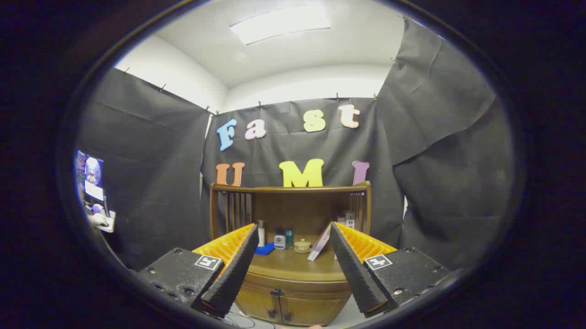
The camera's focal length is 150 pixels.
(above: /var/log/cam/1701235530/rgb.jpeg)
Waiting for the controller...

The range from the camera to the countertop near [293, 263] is 530 mm.
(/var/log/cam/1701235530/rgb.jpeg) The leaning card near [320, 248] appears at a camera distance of 524 mm.
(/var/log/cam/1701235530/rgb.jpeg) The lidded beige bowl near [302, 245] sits 637 mm from the camera.
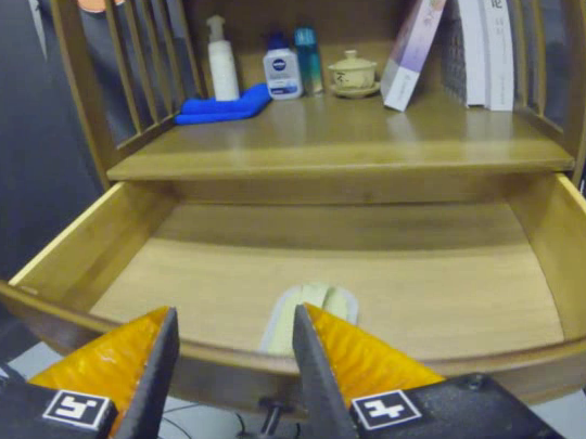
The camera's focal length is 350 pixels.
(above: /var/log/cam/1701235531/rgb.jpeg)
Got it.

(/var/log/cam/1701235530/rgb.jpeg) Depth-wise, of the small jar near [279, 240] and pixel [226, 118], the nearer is the small jar near [279, 240].
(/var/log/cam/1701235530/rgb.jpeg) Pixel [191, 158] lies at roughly 1215 mm from the camera.
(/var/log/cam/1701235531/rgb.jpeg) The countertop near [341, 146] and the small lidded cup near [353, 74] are 229 mm apart.
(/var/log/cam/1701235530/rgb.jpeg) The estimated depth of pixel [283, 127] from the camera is 1375 mm.
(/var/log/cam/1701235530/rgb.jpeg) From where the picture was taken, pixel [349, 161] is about 1131 mm away.
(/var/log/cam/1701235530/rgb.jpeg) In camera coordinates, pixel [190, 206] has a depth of 1066 mm.
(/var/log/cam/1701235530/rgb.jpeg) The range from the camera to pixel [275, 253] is 635 mm.
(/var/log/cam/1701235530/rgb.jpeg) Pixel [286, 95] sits 2035 mm from the camera.
